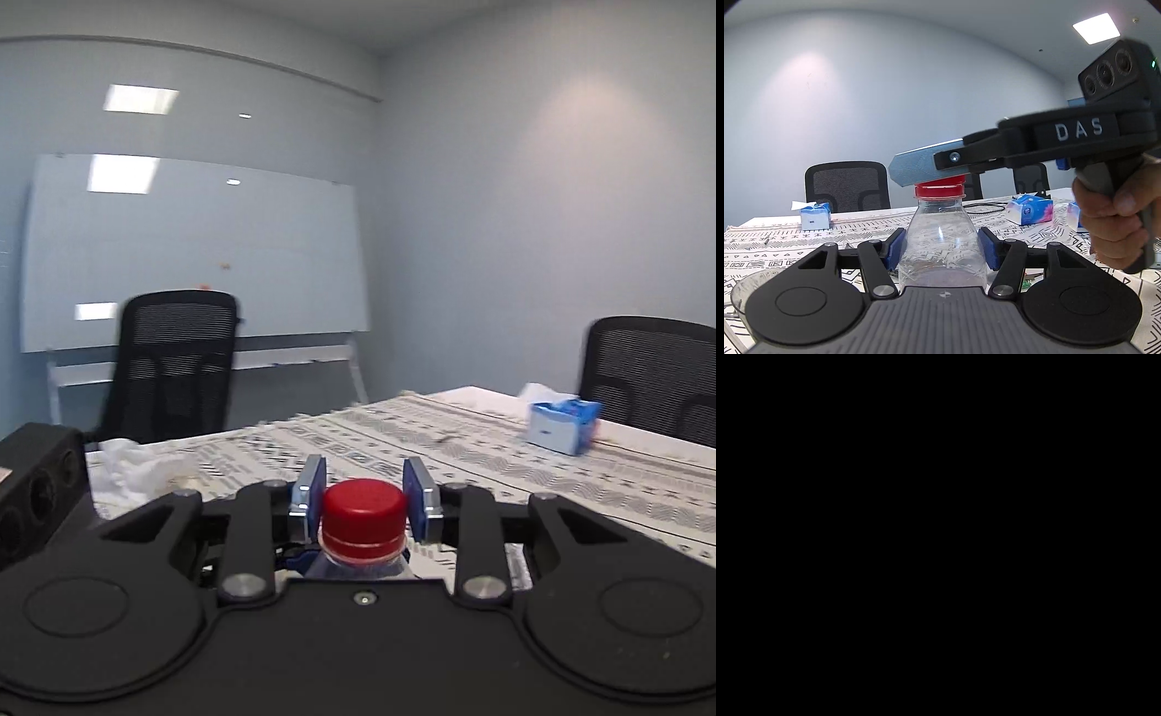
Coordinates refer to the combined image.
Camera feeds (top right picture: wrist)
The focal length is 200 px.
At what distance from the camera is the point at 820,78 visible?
1.322 m

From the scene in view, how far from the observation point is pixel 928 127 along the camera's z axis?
5.890 feet

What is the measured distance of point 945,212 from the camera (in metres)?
0.108

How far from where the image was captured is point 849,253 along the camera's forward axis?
8.5cm

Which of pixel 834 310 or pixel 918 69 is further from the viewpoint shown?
pixel 918 69

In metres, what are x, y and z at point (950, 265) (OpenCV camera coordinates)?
(0.003, 0.039, 0.097)

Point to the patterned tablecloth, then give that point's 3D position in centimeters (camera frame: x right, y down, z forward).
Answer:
[779, 251], at (-39.6, 15.1, 34.3)

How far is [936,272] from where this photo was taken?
0.096m

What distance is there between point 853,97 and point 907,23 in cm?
109.4

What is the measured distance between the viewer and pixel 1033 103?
8.089 ft

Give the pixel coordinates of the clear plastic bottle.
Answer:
(943, 245)

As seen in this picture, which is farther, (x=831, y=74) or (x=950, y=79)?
(x=950, y=79)

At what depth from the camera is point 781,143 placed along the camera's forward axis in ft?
3.951

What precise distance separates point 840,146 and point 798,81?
0.757 meters

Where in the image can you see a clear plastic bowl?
[743,294]

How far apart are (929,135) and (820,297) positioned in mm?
1825

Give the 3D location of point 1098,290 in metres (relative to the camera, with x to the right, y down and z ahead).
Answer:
(0.057, 0.038, 0.052)

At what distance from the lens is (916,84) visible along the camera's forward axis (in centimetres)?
172.3

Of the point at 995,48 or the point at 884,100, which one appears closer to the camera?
the point at 884,100

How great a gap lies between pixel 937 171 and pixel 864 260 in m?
0.057
